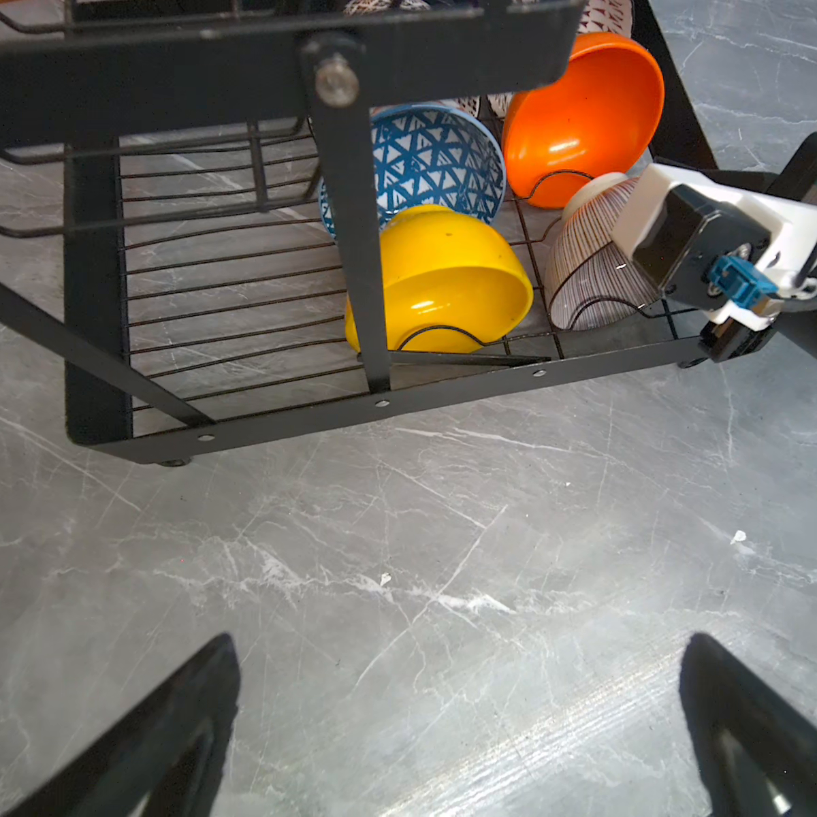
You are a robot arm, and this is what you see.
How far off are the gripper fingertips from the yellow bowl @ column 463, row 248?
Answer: approx. 0.178 meters
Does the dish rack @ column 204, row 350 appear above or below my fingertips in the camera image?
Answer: above
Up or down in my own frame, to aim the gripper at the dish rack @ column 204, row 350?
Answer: down
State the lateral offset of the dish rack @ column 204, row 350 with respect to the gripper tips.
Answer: left 0.179 meters
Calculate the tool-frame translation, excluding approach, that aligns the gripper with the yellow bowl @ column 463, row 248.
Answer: left 0.002 meters, up 0.049 meters
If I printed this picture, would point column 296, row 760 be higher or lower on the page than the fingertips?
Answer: lower
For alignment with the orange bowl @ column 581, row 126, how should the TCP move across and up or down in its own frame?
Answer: right 0.085 meters, up 0.105 meters
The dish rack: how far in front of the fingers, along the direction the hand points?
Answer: approx. 0.232 meters
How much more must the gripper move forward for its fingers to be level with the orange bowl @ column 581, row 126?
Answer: approx. 0.327 meters
